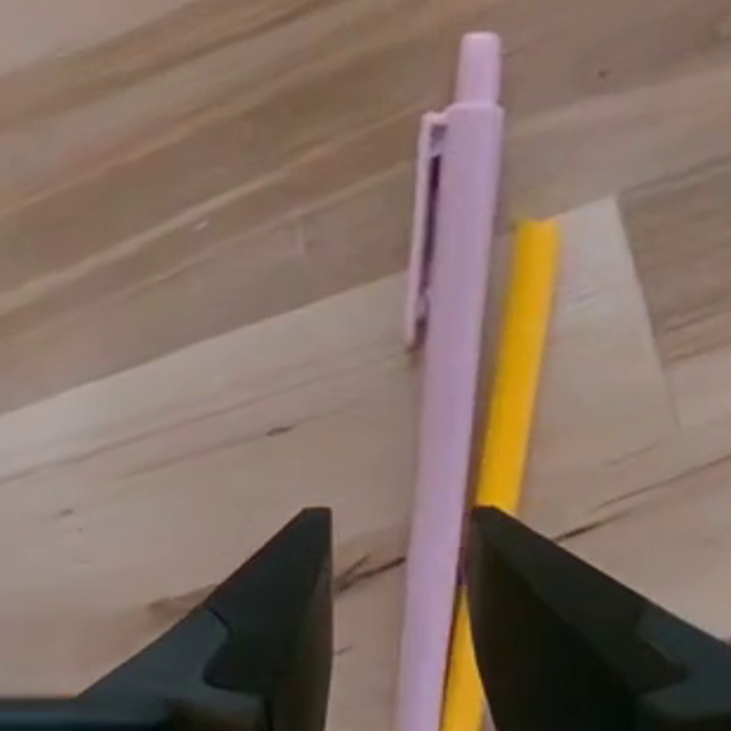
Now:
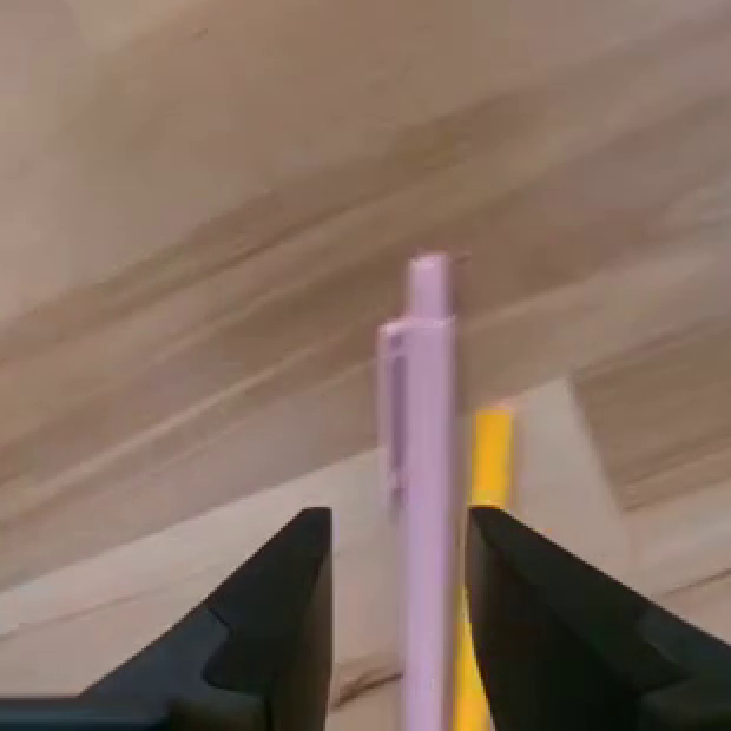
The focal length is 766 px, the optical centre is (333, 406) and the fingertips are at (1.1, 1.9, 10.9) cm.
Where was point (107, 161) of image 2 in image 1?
out of view
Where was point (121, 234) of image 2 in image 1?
out of view
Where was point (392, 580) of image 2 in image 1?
[407, 437]
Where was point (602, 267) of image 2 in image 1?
[664, 71]
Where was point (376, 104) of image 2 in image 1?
out of view
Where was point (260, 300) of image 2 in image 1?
[282, 81]
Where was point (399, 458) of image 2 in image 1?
[428, 281]
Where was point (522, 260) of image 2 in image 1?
[576, 57]
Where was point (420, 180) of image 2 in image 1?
out of view
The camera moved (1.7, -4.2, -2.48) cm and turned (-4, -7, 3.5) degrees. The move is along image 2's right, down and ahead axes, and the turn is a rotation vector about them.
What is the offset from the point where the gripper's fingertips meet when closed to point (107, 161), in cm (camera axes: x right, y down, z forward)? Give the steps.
Same point in image 1: out of view, so can't triangulate
Depth by eye ≈ 14.3 cm
Right of the camera = (x - centre x) * depth / focal length = (107 - 333) * 14.3 / 766 = -4.2 cm
Down from the camera = (y - centre y) * depth / focal length = (161 - 406) * 14.3 / 766 = -4.6 cm
Offset = (right, down, depth) - fingertips = (-4.2, -4.6, 14.3) - (1.1, 1.9, 10.9) = (-5.3, -6.5, 3.4) cm
Between the fingers? no
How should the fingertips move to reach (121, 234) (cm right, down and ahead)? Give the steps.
Same point in image 1: out of view, so can't triangulate
Depth by eye ≈ 14.7 cm
Right of the camera = (x - centre x) * depth / focal length = (121 - 333) * 14.7 / 766 = -4.1 cm
Down from the camera = (y - centre y) * depth / focal length = (234 - 406) * 14.7 / 766 = -3.3 cm
Offset = (right, down, depth) - fingertips = (-4.1, -3.3, 14.7) - (1.1, 1.9, 10.9) = (-5.2, -5.2, 3.8) cm
Between the fingers? no
